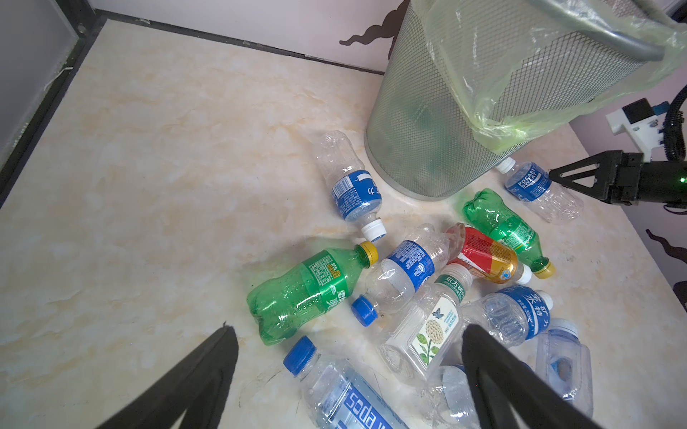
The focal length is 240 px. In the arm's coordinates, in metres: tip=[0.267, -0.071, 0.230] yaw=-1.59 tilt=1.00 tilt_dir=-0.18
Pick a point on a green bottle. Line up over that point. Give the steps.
Green bottle: pixel (308, 290)
Going straight down, the gripper lands at: (303, 348)
Gap right in the image ≈ -0.001 m
Gap up in the image ≈ 0.051 m
Image right, in the arm's axes = (cos(yaw), sin(yaw)) = (cos(-1.59), sin(-1.59)) = (-0.019, -1.000)
Image up, in the arm's axes = (-sin(yaw), cos(yaw)) = (1.000, -0.019)
Move = gap right × image right + gap up × image up = -0.001 × (-0.019, -1.000) + 0.051 × (1.000, -0.019) = (0.051, 0.000) m
New position = tip + move = (0.267, -0.071) + (0.051, 0.000) = (0.318, -0.071) m
Length of the move = √(0.051² + 0.000²) = 0.051 m
Lined up before moving (within 0.02 m)? 0.051 ≥ 0.02, so no
